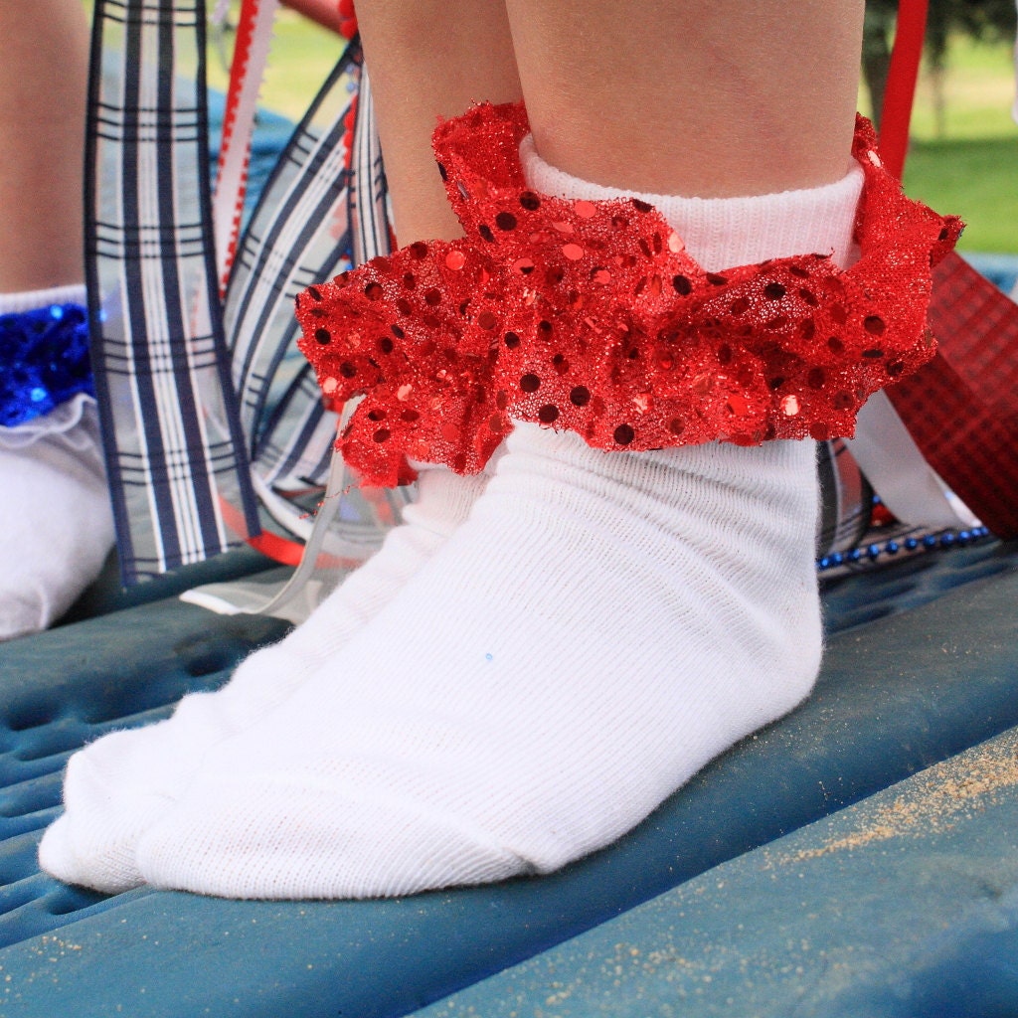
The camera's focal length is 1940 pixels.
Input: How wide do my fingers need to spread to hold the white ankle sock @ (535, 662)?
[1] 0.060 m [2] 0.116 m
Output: 1
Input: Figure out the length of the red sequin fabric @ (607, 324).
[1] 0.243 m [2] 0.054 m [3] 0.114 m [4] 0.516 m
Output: 3
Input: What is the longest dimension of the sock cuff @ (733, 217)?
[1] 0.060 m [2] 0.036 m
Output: 1
